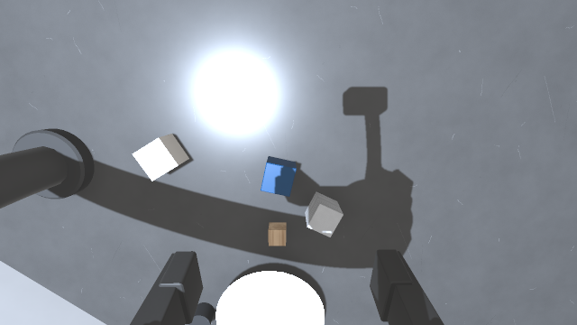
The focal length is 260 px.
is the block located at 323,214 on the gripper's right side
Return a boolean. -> true
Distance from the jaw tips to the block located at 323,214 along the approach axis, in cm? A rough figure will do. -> 17 centimeters
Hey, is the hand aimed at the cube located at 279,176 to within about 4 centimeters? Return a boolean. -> false
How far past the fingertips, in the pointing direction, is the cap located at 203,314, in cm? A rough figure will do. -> 16 centimeters
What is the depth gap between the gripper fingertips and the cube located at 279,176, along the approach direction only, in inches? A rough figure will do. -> 8 inches
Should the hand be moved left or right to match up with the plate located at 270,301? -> left
